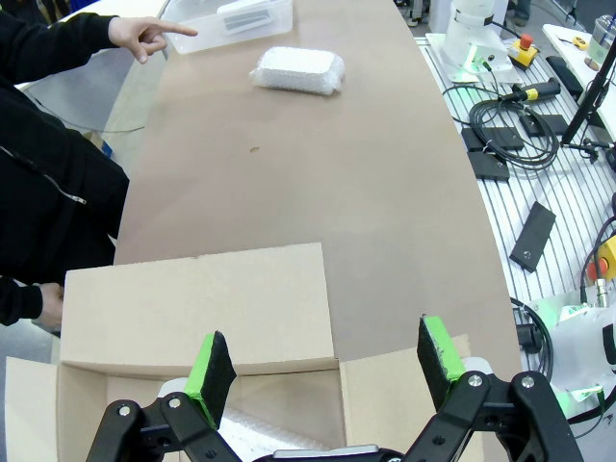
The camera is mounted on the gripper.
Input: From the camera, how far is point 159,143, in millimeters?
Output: 618 millimeters.
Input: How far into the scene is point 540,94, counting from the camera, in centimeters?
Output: 73 centimeters.
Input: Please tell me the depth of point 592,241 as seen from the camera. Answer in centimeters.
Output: 58 centimeters.
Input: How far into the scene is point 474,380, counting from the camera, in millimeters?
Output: 89 millimeters.
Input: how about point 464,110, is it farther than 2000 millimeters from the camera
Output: No.
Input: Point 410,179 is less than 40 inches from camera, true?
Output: Yes.
